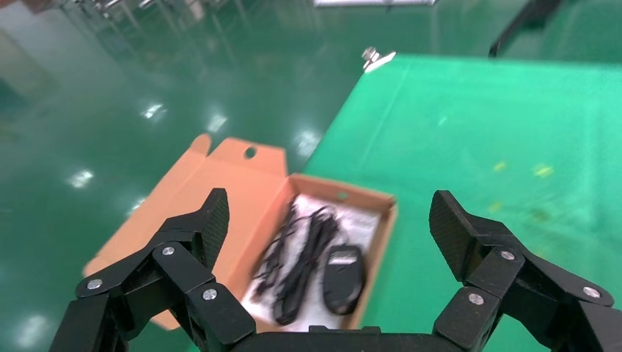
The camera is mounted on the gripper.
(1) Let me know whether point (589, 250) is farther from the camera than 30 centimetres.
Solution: Yes.
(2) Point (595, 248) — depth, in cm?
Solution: Approx. 36.3 centimetres.
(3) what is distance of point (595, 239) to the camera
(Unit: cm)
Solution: Approx. 37.0 centimetres.
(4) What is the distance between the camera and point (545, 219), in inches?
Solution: Approx. 15.6 inches.
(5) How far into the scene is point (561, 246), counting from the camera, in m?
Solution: Approx. 0.373 metres.
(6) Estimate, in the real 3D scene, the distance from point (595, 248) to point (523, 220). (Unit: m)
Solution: Approx. 0.074 metres.
